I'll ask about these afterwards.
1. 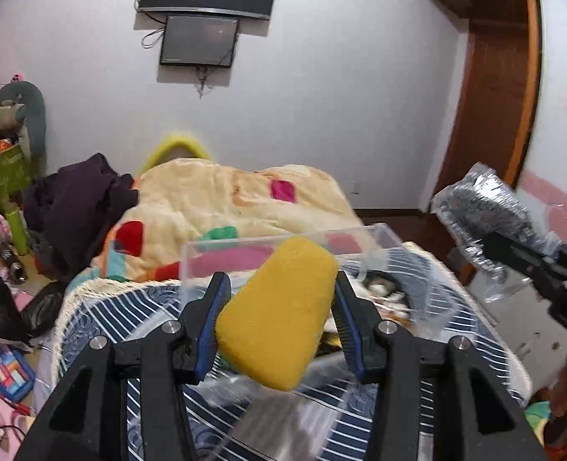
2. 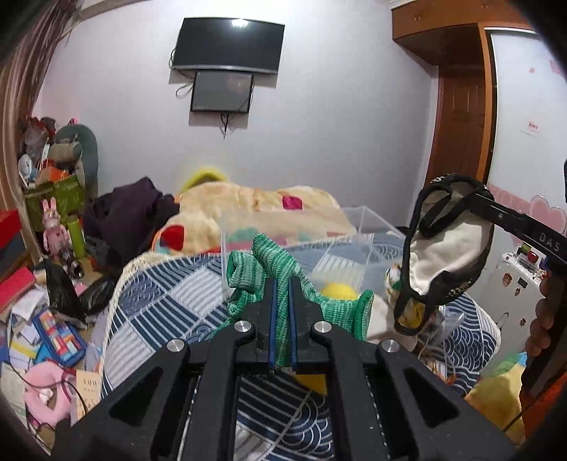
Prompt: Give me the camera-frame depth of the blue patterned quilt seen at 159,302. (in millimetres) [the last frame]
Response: about 246 mm

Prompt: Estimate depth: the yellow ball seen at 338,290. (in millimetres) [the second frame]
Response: about 195 mm

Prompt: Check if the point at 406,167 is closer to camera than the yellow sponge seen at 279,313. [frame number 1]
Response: no

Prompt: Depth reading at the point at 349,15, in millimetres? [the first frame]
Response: about 1165 mm

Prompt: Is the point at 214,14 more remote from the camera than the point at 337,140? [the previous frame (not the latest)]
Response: no

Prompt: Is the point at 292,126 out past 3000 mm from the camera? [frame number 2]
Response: no

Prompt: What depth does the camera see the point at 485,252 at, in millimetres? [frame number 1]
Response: about 127 mm

